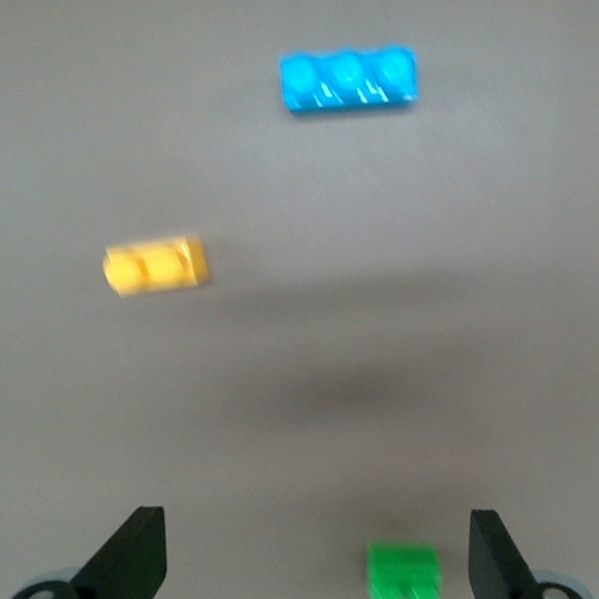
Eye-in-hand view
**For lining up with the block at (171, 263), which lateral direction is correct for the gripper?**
Left

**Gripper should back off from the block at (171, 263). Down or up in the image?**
Down

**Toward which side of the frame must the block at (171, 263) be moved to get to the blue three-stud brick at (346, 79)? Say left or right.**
Right

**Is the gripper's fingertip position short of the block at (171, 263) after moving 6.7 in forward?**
Yes

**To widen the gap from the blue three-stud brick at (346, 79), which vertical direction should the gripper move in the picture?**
Down

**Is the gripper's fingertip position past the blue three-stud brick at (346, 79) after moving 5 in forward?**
No

